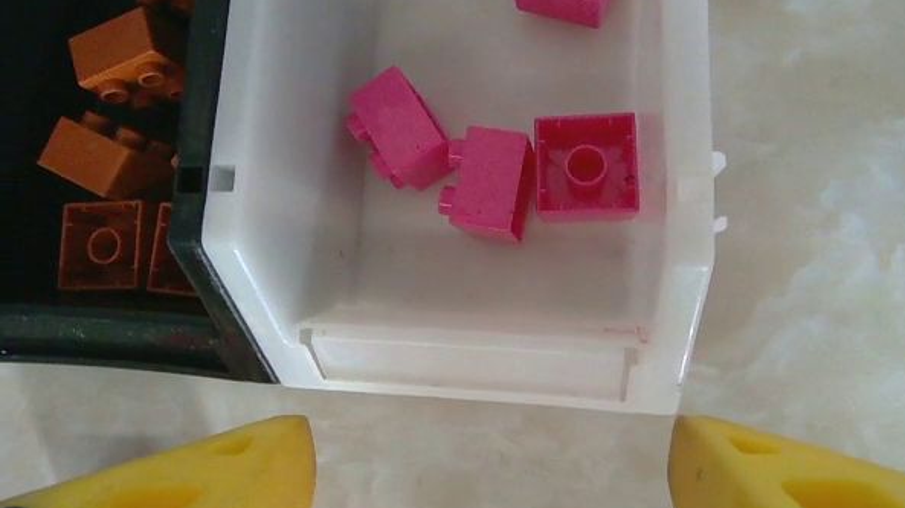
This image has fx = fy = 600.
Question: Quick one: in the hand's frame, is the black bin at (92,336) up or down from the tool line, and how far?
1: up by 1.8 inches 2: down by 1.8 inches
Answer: 2: down by 1.8 inches

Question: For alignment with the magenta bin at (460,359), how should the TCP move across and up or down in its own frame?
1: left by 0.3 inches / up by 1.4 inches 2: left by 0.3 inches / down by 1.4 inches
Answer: 2: left by 0.3 inches / down by 1.4 inches

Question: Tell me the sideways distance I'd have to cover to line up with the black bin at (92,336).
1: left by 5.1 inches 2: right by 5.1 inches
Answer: 1: left by 5.1 inches

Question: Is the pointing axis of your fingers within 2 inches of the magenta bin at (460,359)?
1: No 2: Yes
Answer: 2: Yes

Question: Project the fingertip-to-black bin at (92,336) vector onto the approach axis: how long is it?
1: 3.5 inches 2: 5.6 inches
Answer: 1: 3.5 inches

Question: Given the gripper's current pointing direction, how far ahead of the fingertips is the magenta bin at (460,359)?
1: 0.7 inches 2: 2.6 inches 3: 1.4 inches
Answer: 2: 2.6 inches

